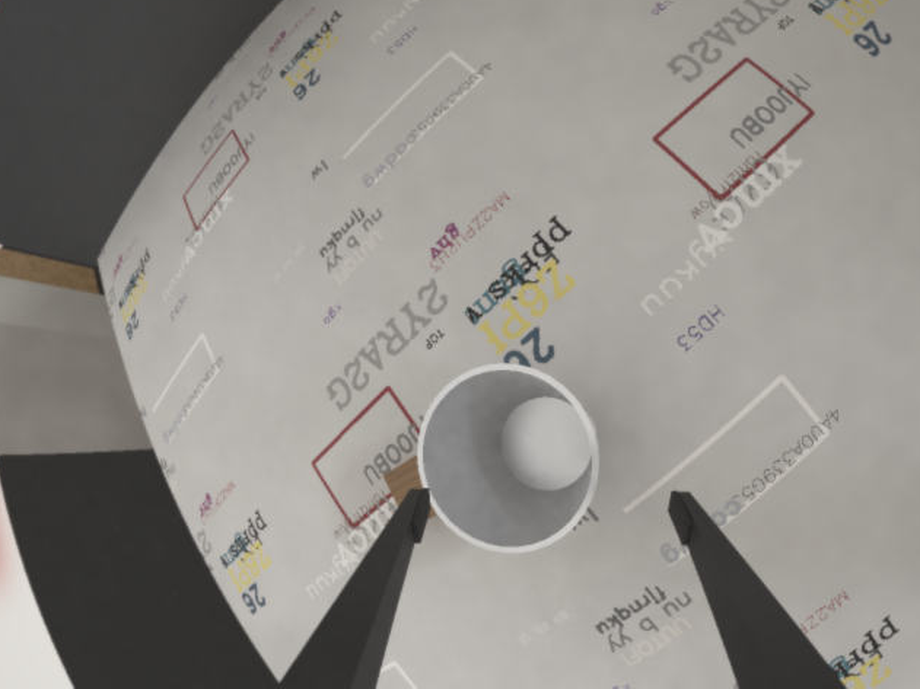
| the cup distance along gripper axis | 0.140 m. |
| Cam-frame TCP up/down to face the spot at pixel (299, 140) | Up. |
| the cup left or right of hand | Left. |
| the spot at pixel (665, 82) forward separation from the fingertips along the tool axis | 0.202 m. |
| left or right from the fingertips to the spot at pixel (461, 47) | Left. |
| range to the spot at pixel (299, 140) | 0.397 m. |
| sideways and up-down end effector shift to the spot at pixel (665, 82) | Right: 0.084 m, then up: 0.173 m. |
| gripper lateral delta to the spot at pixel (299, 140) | Left: 0.207 m. |
